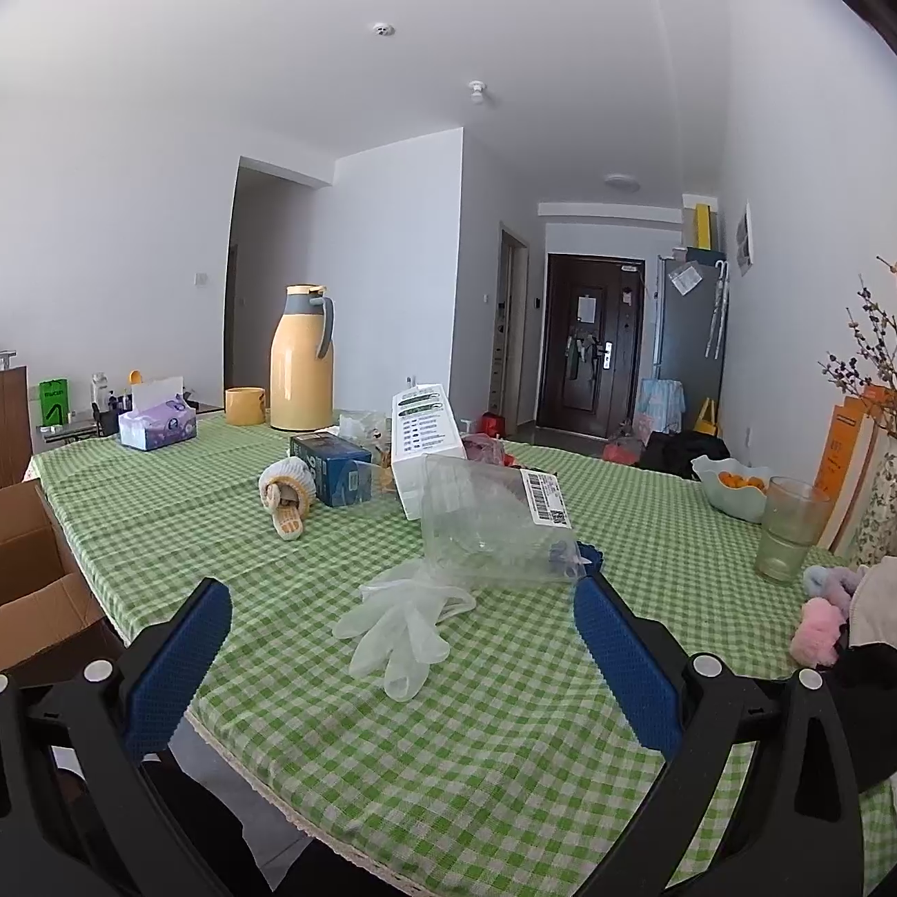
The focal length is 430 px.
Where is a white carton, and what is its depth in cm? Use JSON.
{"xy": [423, 421], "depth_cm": 46.4}
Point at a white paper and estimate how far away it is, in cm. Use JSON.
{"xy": [541, 487], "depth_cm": 35.0}
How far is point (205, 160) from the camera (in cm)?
231.7
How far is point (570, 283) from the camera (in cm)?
443.4
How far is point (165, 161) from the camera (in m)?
2.06
